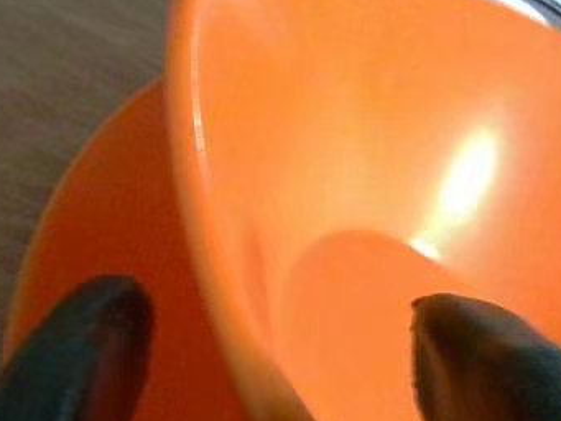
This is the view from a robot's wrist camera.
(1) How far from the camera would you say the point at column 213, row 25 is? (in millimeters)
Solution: 114 millimeters.
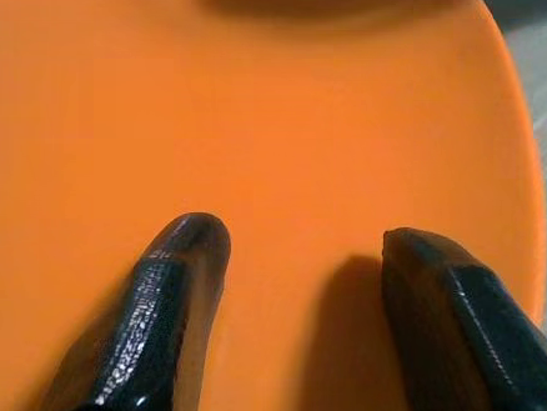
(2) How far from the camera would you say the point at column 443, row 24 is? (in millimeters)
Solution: 156 millimeters.
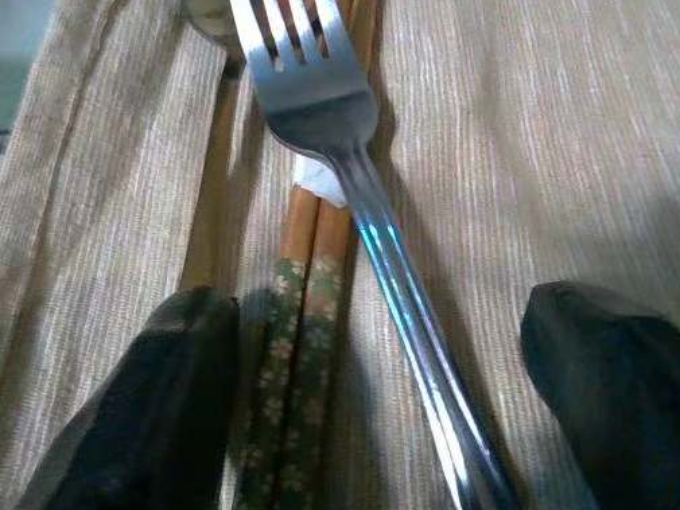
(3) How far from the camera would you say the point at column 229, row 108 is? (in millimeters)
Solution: 134 millimeters.
